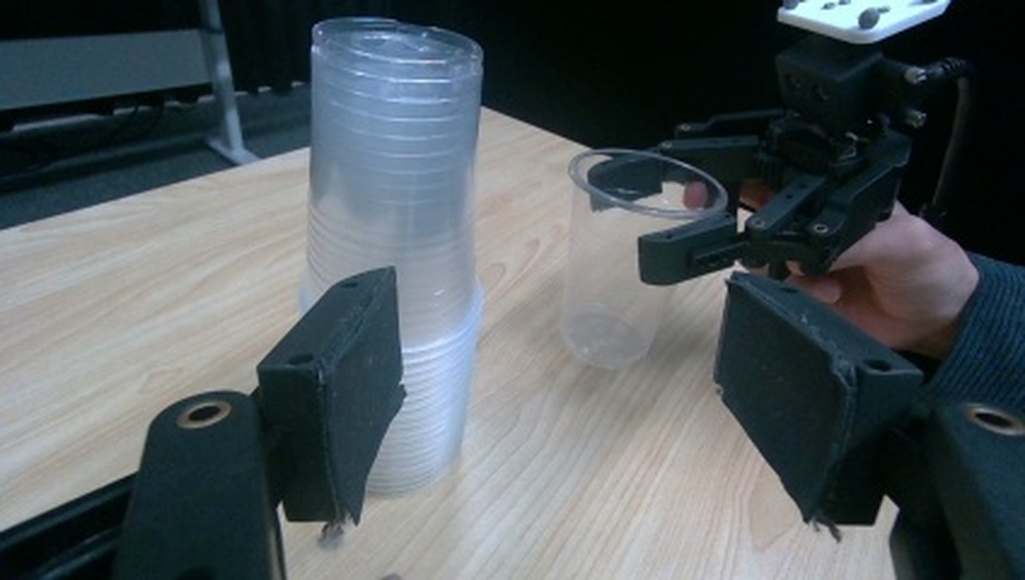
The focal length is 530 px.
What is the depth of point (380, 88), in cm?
14.3
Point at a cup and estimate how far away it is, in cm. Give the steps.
Position in the image: (620, 312)
Edge pixels: (564, 341), (662, 158)
Span in pixels = √((662 − 564)² + (341 − 158)²) = 208 px
Actual span ≈ 10.6 cm
Distance = focal length × actual span / span in pixels = 530 × 10.6 / 208 = 27.0 cm
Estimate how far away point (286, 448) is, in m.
0.07
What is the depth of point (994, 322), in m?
0.25
